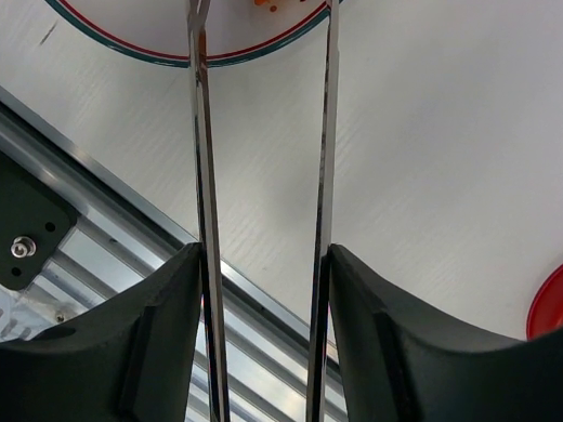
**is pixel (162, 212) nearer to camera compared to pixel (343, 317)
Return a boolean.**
False

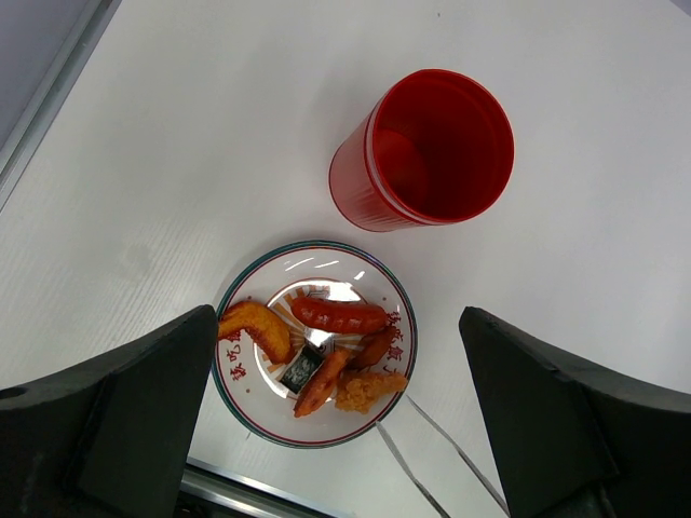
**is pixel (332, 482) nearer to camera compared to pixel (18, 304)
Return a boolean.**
False

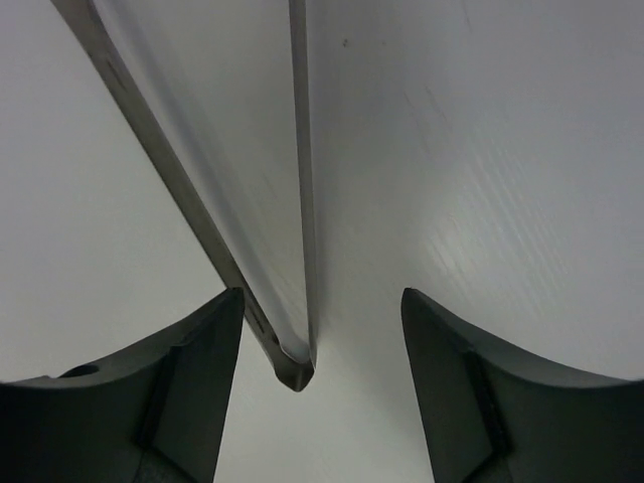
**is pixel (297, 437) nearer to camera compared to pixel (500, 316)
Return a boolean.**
False

